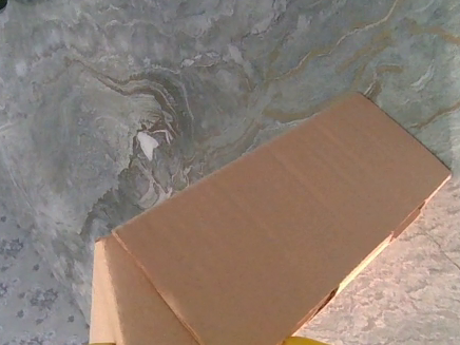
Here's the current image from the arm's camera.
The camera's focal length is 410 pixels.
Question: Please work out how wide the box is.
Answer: around 42 millimeters

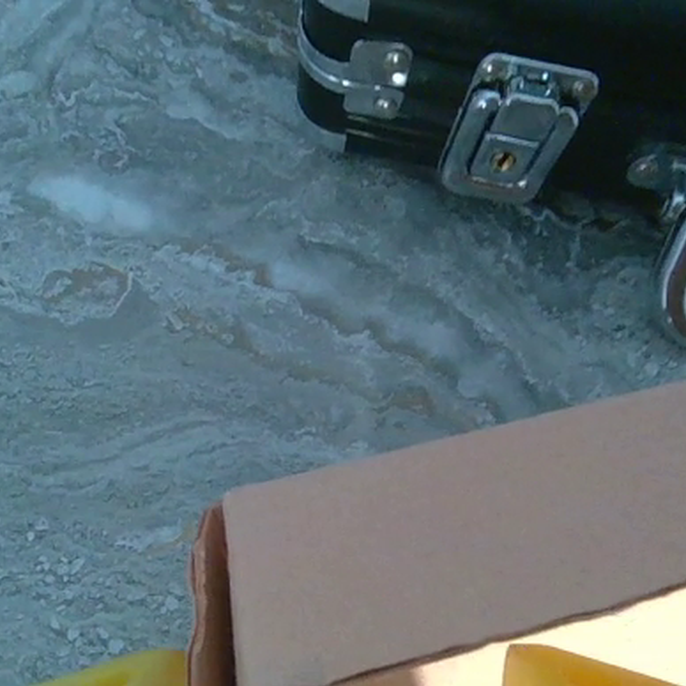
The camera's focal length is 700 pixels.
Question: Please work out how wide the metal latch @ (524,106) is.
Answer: around 26 millimeters

